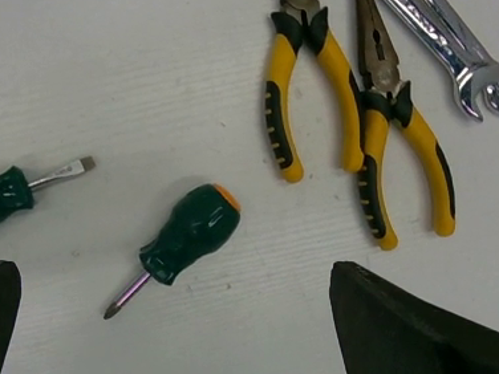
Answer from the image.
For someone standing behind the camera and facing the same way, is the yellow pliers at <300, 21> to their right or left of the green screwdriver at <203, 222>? right
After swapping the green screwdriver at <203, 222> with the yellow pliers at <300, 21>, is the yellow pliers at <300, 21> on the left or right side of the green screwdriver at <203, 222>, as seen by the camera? left
